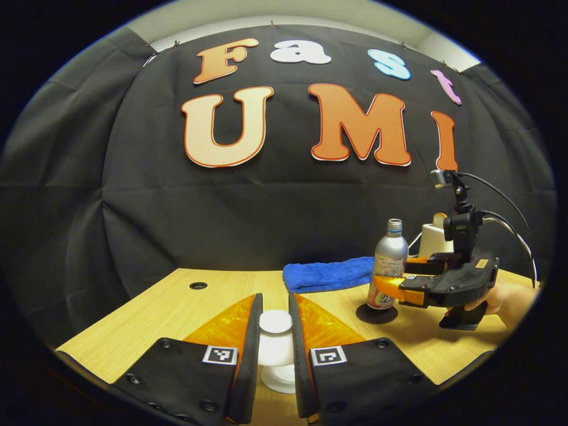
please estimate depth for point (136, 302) 12.0 inches.
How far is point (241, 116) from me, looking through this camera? 20.7 inches.
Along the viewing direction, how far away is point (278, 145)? 21.7 inches.
